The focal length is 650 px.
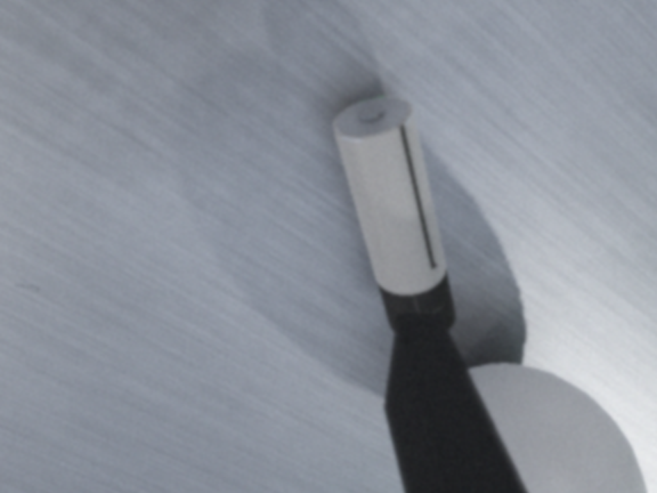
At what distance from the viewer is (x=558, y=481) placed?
17.1 centimetres

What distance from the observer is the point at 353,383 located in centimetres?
21.5

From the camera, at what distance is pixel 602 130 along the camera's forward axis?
17.3 cm

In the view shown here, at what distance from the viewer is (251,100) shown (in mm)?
152

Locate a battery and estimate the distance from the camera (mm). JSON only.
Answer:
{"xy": [396, 207], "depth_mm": 154}

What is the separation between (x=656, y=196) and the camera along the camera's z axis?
7.41 inches
